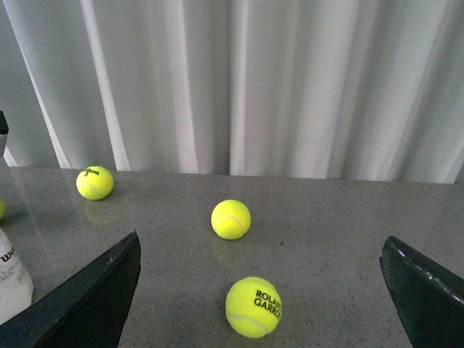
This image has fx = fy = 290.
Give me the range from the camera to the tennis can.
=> About 32.9 cm.
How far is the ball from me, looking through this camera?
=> Somewhere near 31.9 cm.
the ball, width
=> It's about 6.6 cm across.
